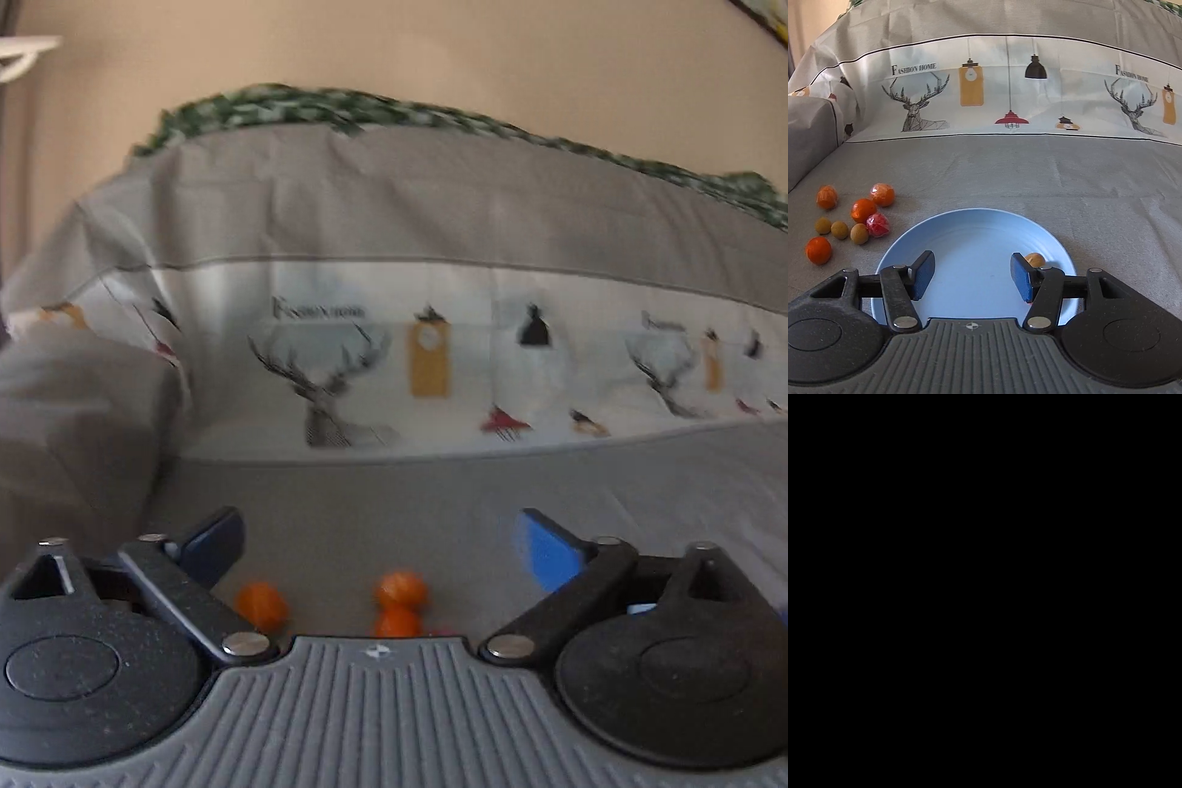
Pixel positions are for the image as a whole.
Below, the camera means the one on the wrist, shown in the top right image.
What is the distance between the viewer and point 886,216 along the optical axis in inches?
12.05

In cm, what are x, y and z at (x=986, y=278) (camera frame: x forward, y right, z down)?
(22.6, 0.3, 8.4)

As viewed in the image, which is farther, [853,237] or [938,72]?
[938,72]

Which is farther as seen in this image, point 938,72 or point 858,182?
point 938,72

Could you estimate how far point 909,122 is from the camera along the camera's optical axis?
543mm

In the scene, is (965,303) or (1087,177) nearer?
(965,303)

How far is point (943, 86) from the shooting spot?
0.540 meters

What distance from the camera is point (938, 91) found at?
54.6 cm

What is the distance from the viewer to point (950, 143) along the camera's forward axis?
46.2 cm

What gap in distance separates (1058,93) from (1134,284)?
19.07 inches

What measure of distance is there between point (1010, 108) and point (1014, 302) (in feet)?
1.564

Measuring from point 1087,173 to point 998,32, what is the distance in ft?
1.360

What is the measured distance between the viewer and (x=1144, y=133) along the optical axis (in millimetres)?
479

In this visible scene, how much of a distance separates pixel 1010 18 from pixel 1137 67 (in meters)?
0.376

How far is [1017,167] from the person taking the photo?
0.384 metres

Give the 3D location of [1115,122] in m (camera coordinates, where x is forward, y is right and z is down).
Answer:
(0.510, 0.350, -0.198)

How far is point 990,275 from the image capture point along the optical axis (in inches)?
8.95
